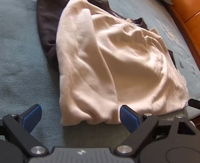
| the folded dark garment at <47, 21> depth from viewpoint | 8.0 inches |
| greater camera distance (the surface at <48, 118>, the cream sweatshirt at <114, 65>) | the cream sweatshirt at <114, 65> |
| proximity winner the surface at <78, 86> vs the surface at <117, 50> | the surface at <78, 86> |
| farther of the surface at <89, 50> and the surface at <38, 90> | the surface at <89, 50> |
